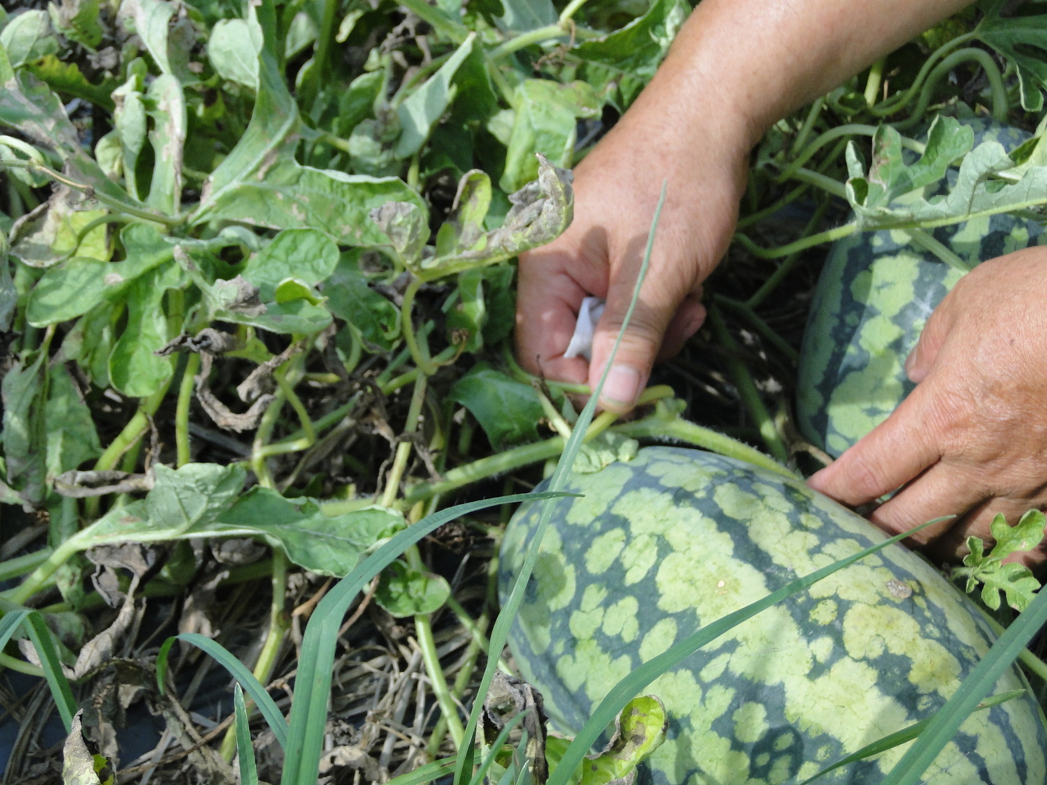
The z-distance from the camera to pixel x=366, y=50 is twenty-nine inches.
Between the green watermelon leaf seen at x=500, y=405 and pixel x=782, y=397, the distance is eight inches.
In this image, the depth of the large watermelon seen at x=885, y=314 is roughly twenty-eight inches.
Of the blade of grass seen at x=235, y=672 and the white plastic piece in hand seen at x=586, y=329, the lower depth value goes to the blade of grass.
The range from the camera to the green watermelon leaf seen at x=500, y=405 is twenty-six inches.
Of pixel x=686, y=178 and pixel x=782, y=397, the more distant from the viewpoint is pixel x=782, y=397.
The distance between the camera and pixel x=711, y=24 comes out to twenty-eight inches.
